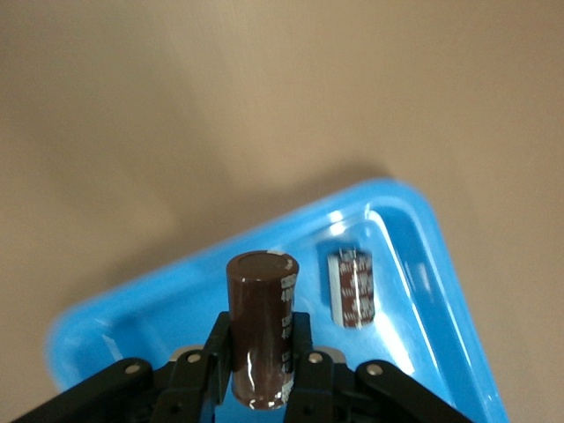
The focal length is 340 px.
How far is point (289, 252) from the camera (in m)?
0.24
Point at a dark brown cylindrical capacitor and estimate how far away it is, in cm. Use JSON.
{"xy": [261, 277], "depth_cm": 12.7}
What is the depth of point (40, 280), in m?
0.24
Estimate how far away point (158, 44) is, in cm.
21.9
